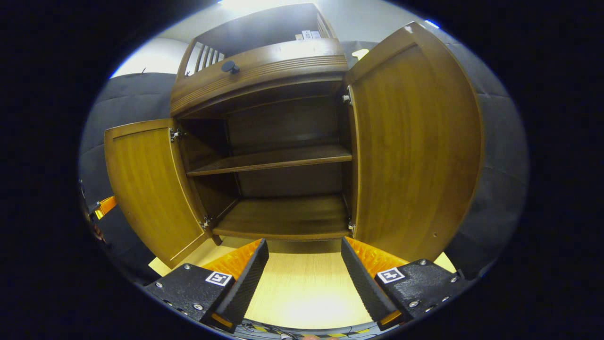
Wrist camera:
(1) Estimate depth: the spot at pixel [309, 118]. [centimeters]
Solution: 49.9 cm
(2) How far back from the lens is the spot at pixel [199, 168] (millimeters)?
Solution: 357 mm
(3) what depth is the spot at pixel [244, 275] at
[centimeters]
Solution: 7.7 cm
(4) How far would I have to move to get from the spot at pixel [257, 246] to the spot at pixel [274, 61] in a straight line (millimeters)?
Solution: 343 mm
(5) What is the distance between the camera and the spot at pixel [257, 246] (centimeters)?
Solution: 12.5 cm
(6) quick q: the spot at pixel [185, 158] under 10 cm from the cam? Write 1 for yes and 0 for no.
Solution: 0
